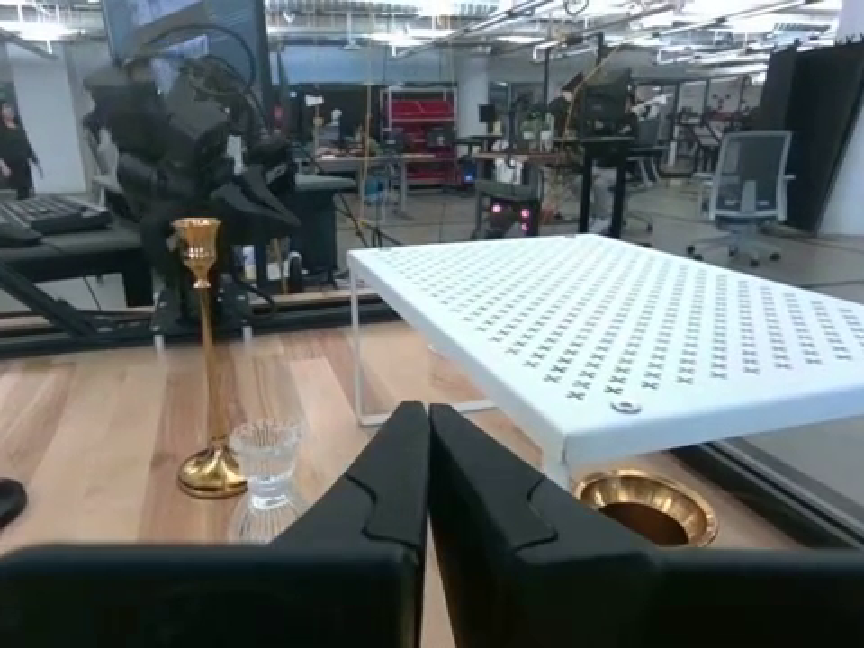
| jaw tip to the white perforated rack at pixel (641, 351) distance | 17.5 centimetres |
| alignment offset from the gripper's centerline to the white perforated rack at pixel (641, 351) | right 10.4 centimetres; down 4.2 centimetres |
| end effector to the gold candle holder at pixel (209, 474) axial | 26.6 centimetres |
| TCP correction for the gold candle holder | left 13.0 centimetres; down 19.4 centimetres |
